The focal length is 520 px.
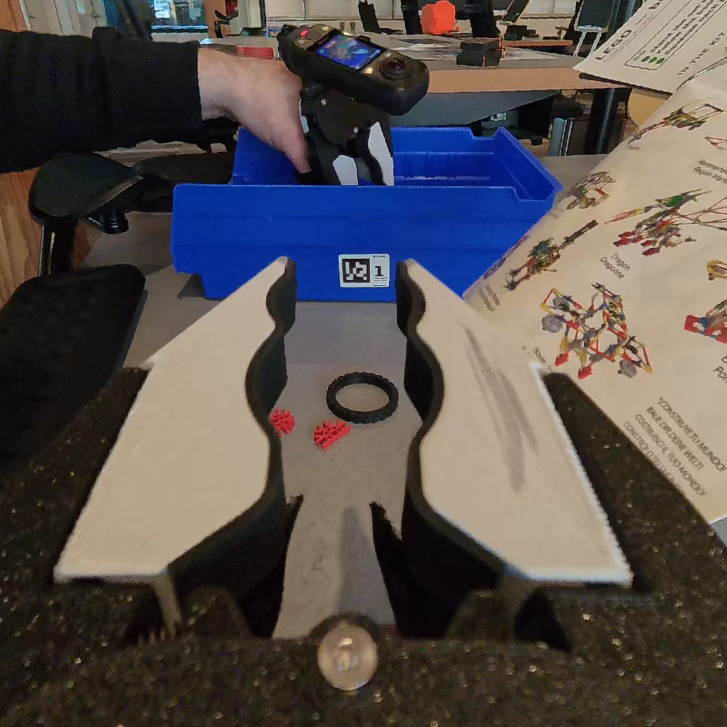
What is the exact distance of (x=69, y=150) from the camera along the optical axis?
0.414 m

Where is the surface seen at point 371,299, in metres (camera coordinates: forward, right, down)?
(0.435, 0.007, -0.056)

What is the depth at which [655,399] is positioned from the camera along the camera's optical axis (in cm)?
15.1

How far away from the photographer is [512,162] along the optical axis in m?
0.475

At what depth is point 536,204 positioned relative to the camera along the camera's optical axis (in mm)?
373

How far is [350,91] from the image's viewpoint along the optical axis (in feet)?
1.253

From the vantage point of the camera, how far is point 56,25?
12.870ft

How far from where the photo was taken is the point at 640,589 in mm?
65

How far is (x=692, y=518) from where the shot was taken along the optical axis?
72 mm

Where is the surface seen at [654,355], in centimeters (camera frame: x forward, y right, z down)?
(15.9, 8.7, -0.4)

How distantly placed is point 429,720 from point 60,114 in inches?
18.75

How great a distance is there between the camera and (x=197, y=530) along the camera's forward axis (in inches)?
2.70

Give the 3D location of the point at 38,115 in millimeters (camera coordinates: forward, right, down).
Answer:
(384, -252, -194)
